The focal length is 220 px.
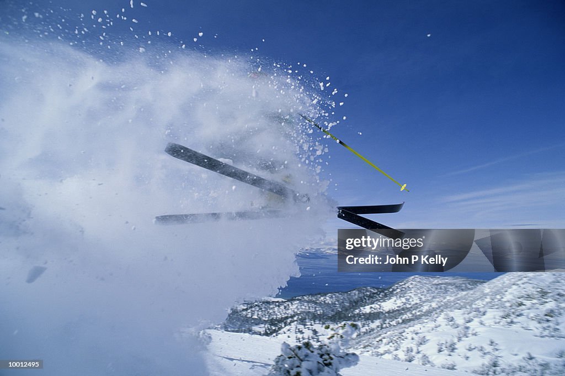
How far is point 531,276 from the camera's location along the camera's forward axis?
1845cm

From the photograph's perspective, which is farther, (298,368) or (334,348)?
(334,348)

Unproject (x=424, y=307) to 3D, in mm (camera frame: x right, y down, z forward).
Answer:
(15579, 13098, 24594)

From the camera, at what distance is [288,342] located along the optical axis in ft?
23.5

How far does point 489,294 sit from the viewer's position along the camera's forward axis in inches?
738

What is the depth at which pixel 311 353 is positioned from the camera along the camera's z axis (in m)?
6.46

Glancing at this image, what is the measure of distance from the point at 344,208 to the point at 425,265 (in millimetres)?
7714

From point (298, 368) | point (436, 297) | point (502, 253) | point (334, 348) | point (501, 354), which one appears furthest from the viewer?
point (436, 297)

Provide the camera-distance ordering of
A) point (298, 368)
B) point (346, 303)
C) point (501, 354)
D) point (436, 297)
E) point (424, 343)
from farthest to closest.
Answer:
point (346, 303) > point (436, 297) > point (424, 343) > point (501, 354) > point (298, 368)

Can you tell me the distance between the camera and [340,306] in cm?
3812

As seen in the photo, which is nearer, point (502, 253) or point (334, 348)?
point (334, 348)

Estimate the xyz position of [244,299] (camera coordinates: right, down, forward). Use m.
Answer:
(-1.42, 4.16, 8.40)

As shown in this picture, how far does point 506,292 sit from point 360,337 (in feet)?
40.5

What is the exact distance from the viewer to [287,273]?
8.27m

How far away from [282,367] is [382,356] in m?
11.3

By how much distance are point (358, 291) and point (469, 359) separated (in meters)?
32.9

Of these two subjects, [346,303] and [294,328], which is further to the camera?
[346,303]

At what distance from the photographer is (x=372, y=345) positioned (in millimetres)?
15852

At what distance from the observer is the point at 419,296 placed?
30.2 meters

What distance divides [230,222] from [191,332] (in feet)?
14.6

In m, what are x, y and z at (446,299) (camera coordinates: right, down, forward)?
(18.14, 12.28, 24.78)

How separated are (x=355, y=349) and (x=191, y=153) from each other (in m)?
18.4

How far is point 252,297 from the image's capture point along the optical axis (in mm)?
8273
